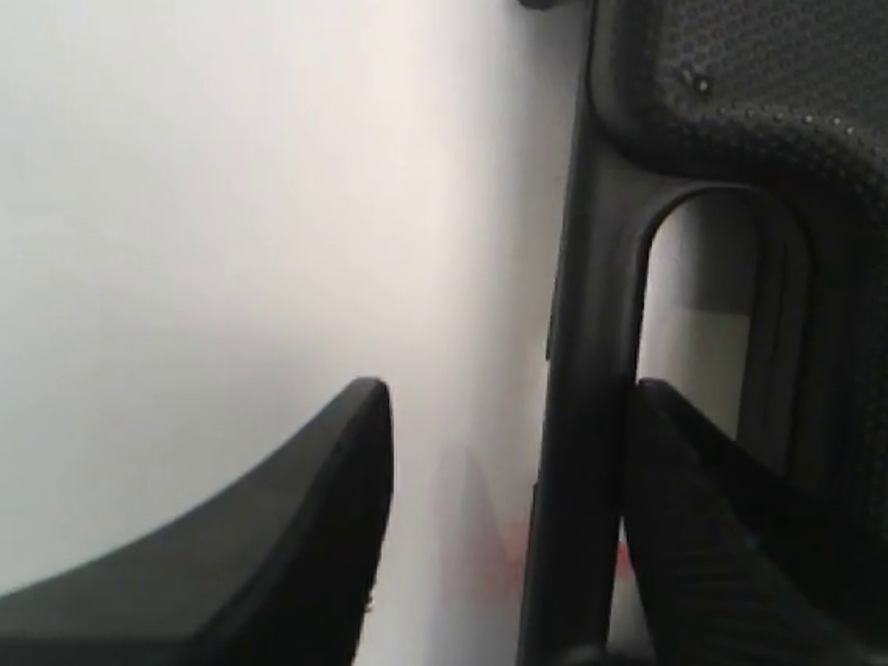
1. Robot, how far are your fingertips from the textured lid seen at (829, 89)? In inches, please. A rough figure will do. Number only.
3
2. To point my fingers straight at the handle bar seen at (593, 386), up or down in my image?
up
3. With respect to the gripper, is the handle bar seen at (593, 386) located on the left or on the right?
right
